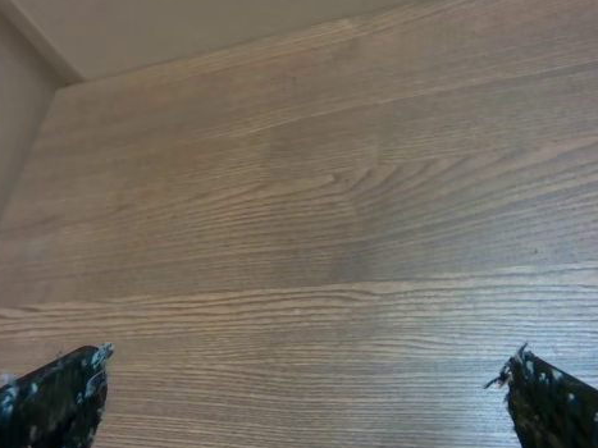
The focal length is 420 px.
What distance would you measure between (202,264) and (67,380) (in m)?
0.359

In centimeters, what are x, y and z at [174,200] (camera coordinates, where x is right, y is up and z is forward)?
(-14.5, 2.8, 49.4)

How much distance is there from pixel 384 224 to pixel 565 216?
0.152 meters

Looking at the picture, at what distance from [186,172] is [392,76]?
0.271 m

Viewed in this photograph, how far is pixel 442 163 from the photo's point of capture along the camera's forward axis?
405mm

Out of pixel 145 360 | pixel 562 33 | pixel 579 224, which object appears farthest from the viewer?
pixel 562 33

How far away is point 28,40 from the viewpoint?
635mm

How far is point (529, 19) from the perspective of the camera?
458 millimetres

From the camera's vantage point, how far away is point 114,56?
64.7 centimetres

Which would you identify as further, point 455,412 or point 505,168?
point 505,168

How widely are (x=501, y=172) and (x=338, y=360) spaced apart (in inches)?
8.94

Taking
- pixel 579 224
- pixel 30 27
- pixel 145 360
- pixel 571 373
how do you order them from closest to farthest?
pixel 571 373 < pixel 579 224 < pixel 145 360 < pixel 30 27

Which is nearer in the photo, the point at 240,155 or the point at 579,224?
the point at 579,224

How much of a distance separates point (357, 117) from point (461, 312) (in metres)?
0.244

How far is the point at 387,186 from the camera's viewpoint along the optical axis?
16.20 inches

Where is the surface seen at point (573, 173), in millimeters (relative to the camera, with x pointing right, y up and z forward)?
(243, 45, 358)

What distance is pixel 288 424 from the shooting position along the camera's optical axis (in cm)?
33.4

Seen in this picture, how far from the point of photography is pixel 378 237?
0.388 metres

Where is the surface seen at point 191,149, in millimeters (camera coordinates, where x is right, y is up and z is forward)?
(-135, 94, 528)

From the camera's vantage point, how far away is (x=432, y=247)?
36.7 centimetres

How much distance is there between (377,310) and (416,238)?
2.97 inches

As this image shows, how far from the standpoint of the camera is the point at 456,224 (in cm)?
37.0

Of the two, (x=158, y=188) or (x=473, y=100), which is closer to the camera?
(x=473, y=100)
